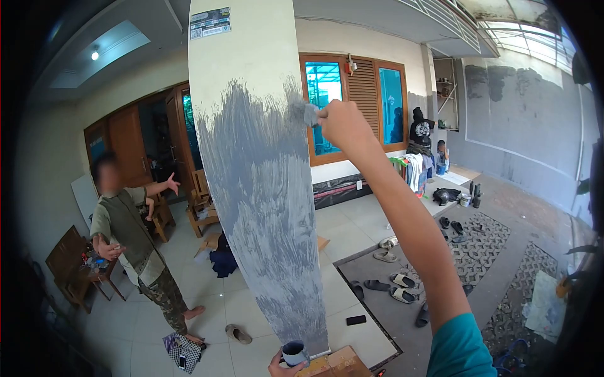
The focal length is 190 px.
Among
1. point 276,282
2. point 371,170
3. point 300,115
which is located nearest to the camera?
point 371,170

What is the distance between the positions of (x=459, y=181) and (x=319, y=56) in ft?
11.71

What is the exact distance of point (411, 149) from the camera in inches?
100.86

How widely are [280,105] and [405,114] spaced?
3207 mm

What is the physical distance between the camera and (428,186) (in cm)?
306.4

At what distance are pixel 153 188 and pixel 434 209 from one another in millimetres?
3308

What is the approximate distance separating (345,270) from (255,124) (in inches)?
70.83

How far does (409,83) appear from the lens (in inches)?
104.33

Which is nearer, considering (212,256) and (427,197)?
(212,256)

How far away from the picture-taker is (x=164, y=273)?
0.91 metres

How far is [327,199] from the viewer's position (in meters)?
2.82

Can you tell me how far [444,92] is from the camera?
3.43 meters

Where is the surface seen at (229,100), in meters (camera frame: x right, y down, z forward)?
(-0.178, -0.189, 0.367)

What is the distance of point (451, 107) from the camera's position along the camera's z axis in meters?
3.65

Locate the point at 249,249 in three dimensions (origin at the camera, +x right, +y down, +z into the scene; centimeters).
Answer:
(-17.1, 17.6, 50.3)

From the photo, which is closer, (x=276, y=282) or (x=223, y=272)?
(x=276, y=282)

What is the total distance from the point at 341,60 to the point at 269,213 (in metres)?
2.59

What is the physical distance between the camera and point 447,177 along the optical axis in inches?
130.53

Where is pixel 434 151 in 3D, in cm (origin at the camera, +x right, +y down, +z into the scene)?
(257.5, -73.6, 335.7)

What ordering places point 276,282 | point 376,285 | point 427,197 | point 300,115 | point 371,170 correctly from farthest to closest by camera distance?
point 427,197 → point 376,285 → point 276,282 → point 300,115 → point 371,170

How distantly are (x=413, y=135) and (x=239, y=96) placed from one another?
3148 millimetres

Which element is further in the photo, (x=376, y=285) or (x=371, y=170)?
(x=376, y=285)

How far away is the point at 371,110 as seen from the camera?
268.3cm
